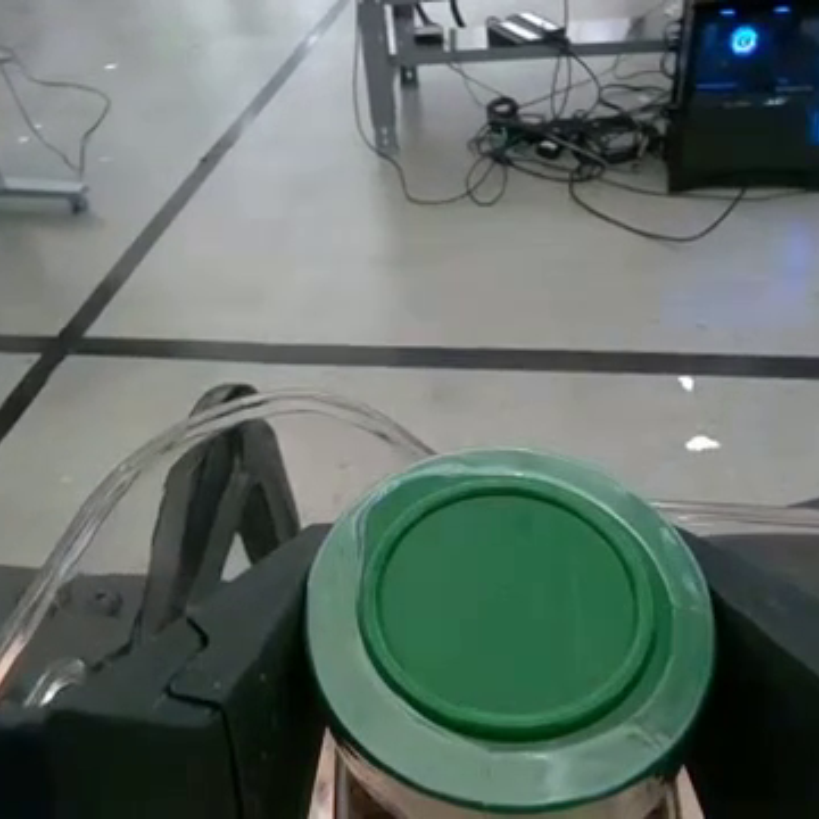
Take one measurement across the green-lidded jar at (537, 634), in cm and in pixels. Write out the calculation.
Real span ~ 4.4 cm
Edge pixels: (308, 634), (710, 634)
Span in pixels = 710 - 308 = 402 px
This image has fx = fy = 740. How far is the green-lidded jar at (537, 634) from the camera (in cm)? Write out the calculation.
Distance = focal length * real span / span in pixels = 740 * 4.4 / 402 = 8.1 cm
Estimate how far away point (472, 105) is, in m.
2.537
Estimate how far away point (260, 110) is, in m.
2.725
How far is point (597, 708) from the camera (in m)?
0.073
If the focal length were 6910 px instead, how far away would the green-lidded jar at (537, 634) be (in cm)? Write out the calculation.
Distance = focal length * real span / span in pixels = 6910 * 4.4 / 402 = 75.6 cm
